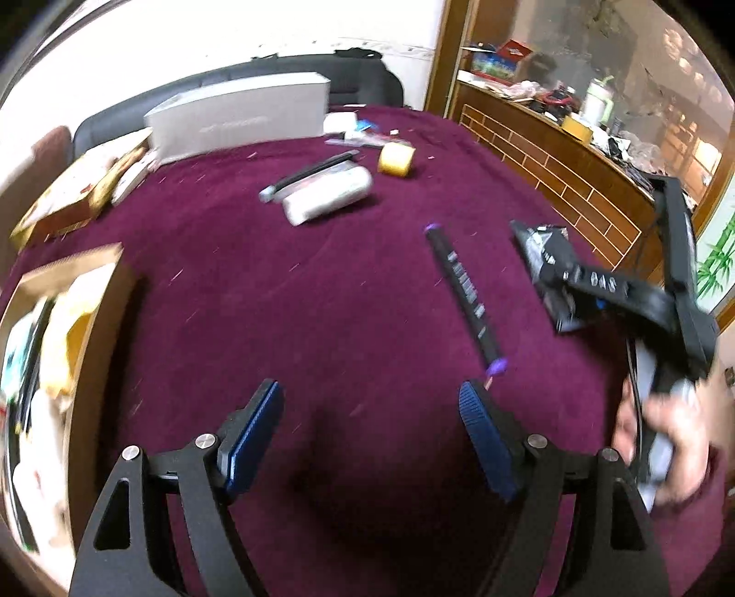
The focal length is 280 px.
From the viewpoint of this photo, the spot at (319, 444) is 0.140 metres away.
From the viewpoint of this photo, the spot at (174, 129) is 0.278 metres away.
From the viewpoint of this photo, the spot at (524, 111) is 0.695 metres away.
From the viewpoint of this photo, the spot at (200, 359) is 0.158 metres away.
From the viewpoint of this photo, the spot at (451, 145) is 0.422 metres away.
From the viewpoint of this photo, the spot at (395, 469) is 0.136 metres away.
